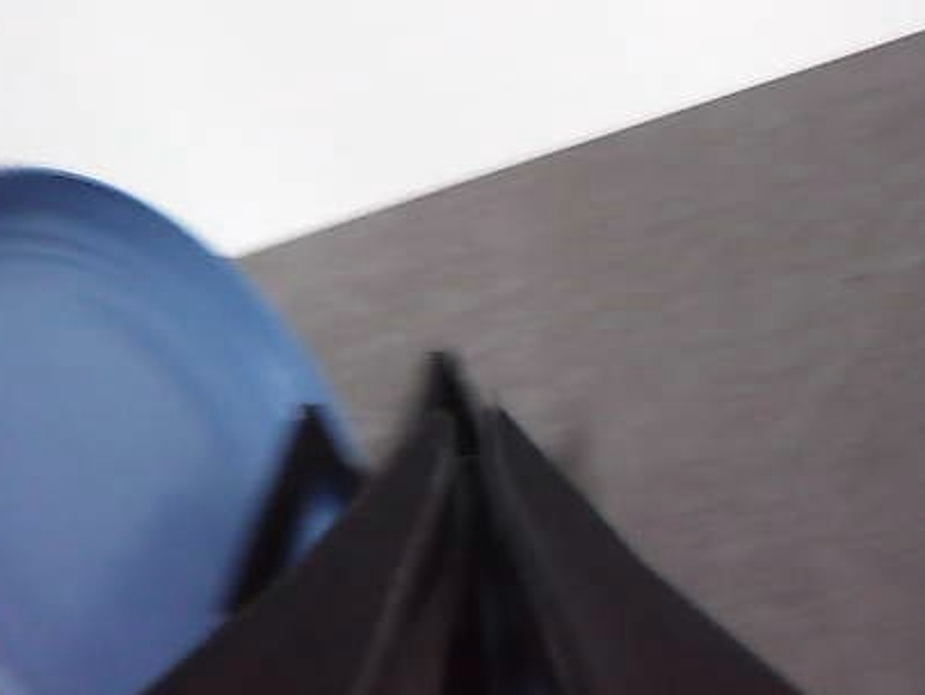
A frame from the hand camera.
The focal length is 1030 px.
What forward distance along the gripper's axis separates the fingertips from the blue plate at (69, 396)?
18.6 cm
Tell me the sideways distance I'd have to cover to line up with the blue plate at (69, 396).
Left 12.8 cm
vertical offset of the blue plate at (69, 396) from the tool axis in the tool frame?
Down 11.0 cm
